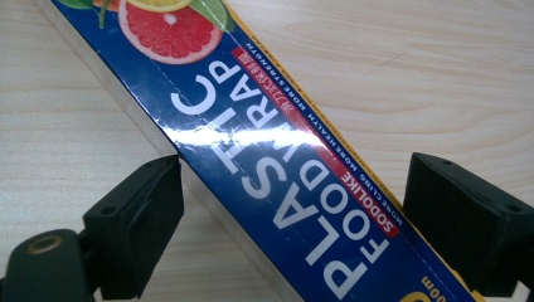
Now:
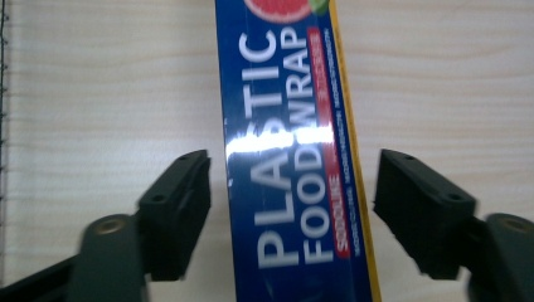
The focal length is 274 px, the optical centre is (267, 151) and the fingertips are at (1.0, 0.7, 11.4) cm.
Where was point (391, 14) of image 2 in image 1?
[319, 63]
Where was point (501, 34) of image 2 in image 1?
[423, 92]
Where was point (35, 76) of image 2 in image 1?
out of view
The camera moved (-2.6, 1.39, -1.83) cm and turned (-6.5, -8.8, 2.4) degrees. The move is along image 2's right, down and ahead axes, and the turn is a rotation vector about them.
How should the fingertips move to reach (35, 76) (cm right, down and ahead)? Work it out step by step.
Same point in image 1: out of view, so can't triangulate
Estimated depth: about 14.2 cm
Right of the camera = (x - centre x) * depth / focal length = (35 - 267) * 14.2 / 274 = -12.0 cm
Down from the camera = (y - centre y) * depth / focal length = (76 - 151) * 14.2 / 274 = -3.9 cm
Offset = (right, down, depth) - fingertips = (-12.0, -3.9, 14.2) - (1.0, 0.7, 11.4) = (-13.0, -4.6, 2.8) cm
Would the fingertips close on that exact spot? no
